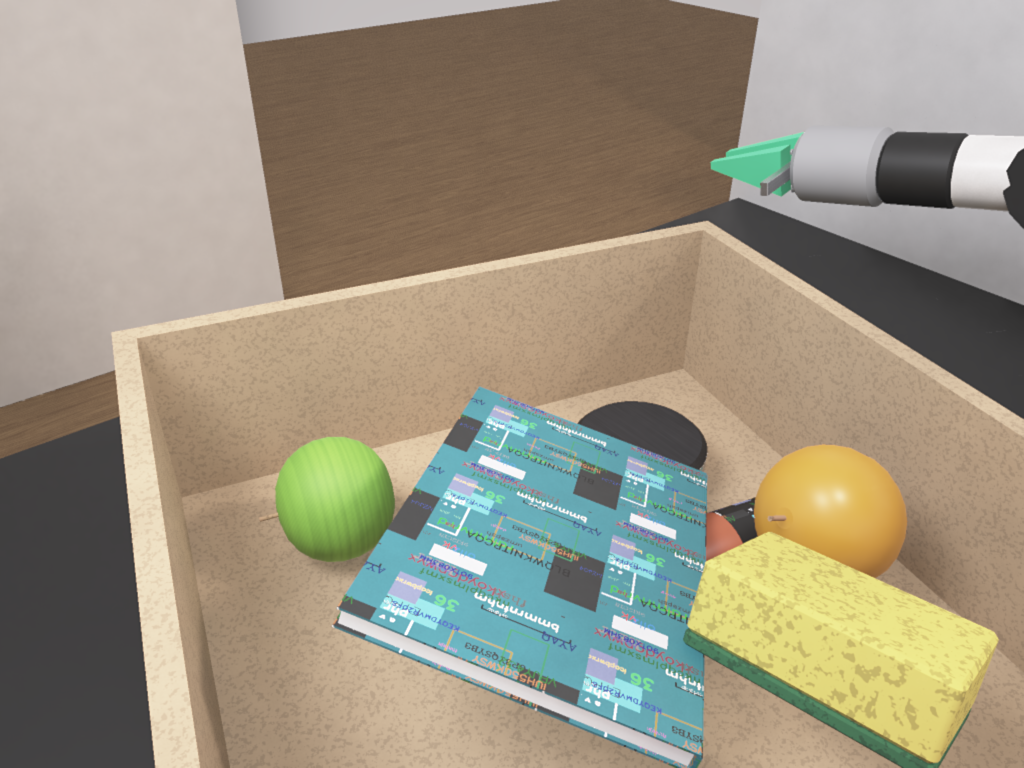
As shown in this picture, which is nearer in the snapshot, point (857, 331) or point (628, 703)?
point (628, 703)

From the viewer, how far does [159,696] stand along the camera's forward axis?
27.5 centimetres

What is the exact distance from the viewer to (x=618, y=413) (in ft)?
1.793

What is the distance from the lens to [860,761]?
0.383m

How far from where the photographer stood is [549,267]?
0.552 meters

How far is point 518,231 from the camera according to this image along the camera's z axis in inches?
95.74

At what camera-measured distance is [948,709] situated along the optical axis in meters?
0.279

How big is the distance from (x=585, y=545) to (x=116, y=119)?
154.2 centimetres

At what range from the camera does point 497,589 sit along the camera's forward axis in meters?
0.337

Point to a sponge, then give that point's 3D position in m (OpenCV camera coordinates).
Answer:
(842, 647), at (0.119, 0.095, 0.300)

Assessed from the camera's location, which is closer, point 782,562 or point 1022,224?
point 782,562

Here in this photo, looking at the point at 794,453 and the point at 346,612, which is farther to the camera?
the point at 794,453

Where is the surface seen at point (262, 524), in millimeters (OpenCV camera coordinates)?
(-152, 85, 508)

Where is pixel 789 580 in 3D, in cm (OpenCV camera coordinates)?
(11.0, 7.8, 33.0)

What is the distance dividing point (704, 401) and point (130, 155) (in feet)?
4.642

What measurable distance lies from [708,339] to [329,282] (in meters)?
1.675

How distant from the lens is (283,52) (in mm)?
4239

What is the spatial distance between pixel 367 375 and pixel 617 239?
0.637 ft
